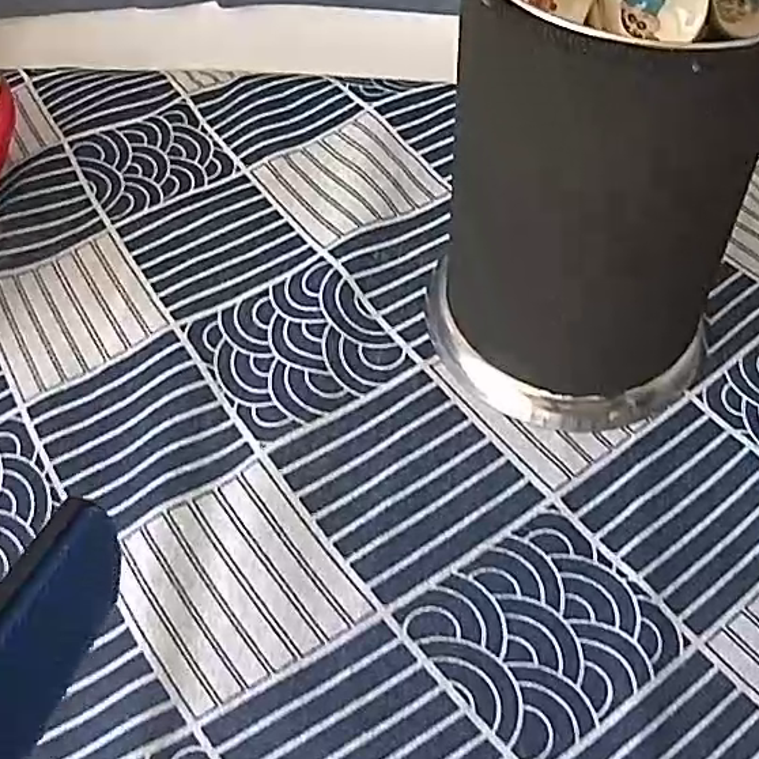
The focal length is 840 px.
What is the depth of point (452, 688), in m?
0.244
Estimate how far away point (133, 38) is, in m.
0.517
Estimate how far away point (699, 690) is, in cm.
24.3
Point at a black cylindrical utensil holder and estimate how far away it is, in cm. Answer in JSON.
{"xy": [600, 155], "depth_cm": 23.2}
